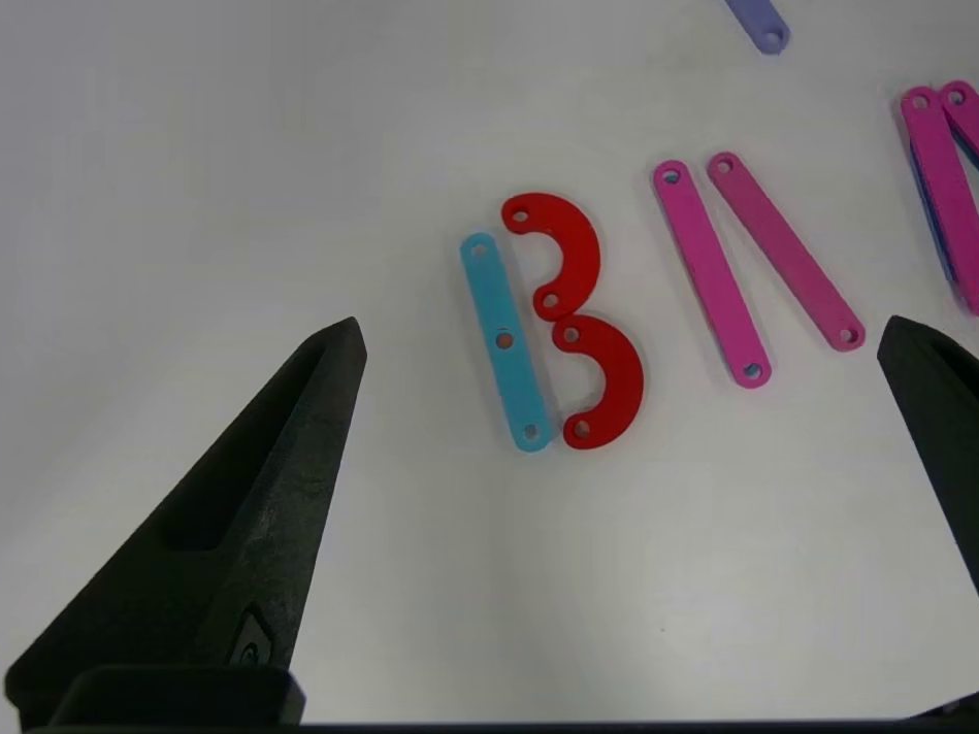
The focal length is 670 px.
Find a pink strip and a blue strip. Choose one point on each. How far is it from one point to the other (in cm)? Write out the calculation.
Pink strip: at (674, 187), depth ~ 35.8 cm
Blue strip: at (485, 271), depth ~ 35.4 cm
Difference in the image plane ~ 11.1 cm
Depth difference = 35.8 - 35.4 = 0.4 cm
Total distance = sqrt(difference in the image plane**2 + depth difference**2) = sqrt(11.1**2 + 0.4**2) = 11.1 cm
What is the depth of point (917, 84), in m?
0.370
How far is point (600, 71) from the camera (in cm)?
37.9
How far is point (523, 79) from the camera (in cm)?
38.1
